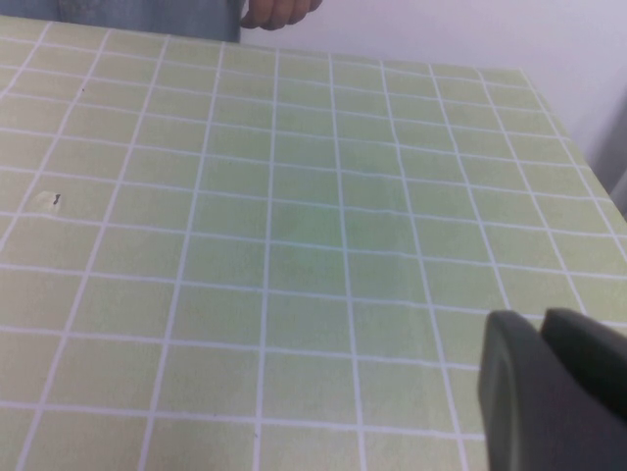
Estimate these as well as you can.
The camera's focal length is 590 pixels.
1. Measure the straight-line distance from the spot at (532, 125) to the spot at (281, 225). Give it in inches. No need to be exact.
13 in
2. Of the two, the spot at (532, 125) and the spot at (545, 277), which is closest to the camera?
The spot at (545, 277)
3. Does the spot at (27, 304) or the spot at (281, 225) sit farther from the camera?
The spot at (281, 225)
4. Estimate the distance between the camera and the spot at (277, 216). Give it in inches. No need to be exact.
17 in
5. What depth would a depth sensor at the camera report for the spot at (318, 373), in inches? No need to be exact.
13 in
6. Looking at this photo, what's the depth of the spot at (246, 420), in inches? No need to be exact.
12 in
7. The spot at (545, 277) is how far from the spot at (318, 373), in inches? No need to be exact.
8 in
